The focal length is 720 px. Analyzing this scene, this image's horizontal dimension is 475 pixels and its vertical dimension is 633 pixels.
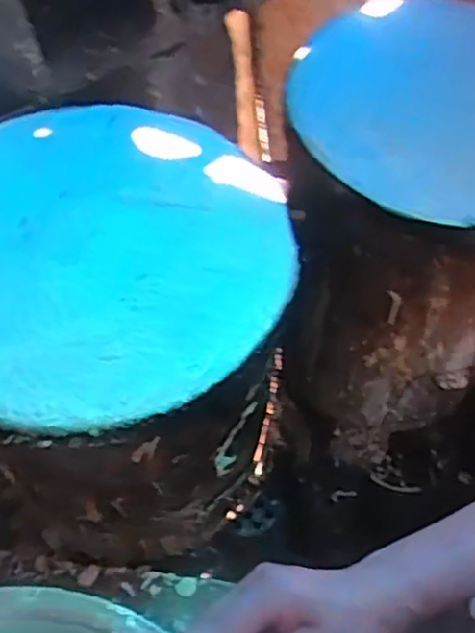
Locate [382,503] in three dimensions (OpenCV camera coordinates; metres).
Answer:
(0.237, 0.307, 1.140)

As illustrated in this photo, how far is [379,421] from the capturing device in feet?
3.61

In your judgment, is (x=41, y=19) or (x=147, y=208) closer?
(x=147, y=208)

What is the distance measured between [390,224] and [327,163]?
0.09 meters

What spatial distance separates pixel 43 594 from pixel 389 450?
0.62 m

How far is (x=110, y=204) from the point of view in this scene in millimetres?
706

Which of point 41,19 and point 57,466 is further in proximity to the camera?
point 41,19

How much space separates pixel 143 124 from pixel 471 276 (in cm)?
39.7

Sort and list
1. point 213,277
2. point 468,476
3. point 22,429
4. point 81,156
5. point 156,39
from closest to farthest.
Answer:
point 22,429 < point 213,277 < point 81,156 < point 156,39 < point 468,476

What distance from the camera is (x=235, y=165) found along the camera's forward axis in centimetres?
77.9

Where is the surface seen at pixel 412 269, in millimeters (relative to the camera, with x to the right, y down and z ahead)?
(203, -54, 829)

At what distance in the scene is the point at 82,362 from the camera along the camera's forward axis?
0.62 meters

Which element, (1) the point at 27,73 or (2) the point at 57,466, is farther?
(1) the point at 27,73

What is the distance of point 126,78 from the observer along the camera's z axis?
94.1 centimetres

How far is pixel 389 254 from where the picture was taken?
810 millimetres

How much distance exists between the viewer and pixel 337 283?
36.28 inches

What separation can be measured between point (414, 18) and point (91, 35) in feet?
1.30

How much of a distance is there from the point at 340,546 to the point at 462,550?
78.8 cm

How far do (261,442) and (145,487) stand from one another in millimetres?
203

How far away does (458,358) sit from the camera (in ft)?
3.17

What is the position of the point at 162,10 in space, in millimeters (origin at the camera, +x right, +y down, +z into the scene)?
(-89, -367, 924)

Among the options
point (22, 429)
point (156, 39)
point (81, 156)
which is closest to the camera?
point (22, 429)

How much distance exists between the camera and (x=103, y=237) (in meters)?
0.68
